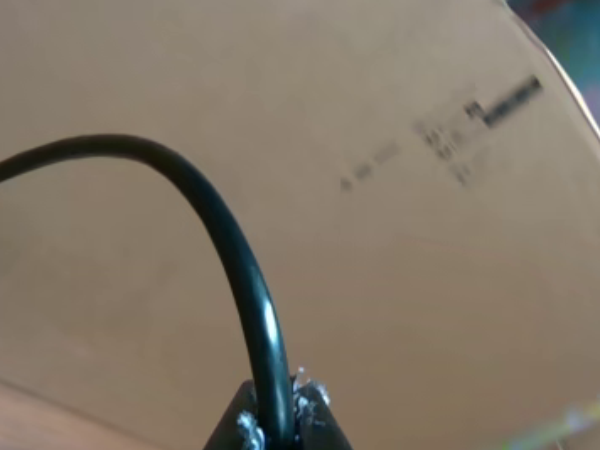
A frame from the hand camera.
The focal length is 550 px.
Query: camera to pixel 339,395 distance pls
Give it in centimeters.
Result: roughly 83.2 cm
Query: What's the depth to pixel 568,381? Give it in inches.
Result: roughly 35.1 in
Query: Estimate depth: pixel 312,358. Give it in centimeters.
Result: roughly 77.2 cm
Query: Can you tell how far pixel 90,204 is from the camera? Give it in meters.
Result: roughly 0.579 m
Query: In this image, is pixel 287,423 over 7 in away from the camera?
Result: no
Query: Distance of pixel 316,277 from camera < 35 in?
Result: yes
